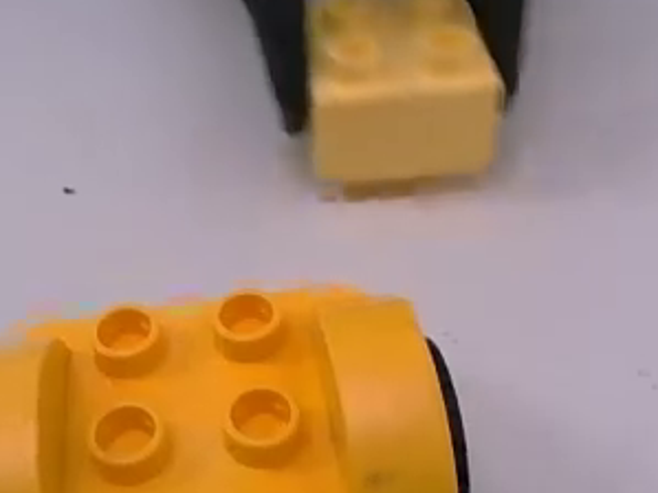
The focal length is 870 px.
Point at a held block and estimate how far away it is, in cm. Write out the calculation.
Location: (406, 97)
Endpoints: (308, 88), (499, 80)
Apparent span = sqrt((499 - 308)^2 + (88 - 80)^2) = 191 px
Actual span: about 3.3 cm
Distance = focal length * actual span / apparent span = 870 * 3.3 / 191 = 15.0 cm
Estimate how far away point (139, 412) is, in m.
0.106
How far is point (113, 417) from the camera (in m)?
0.107
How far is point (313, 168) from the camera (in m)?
0.162
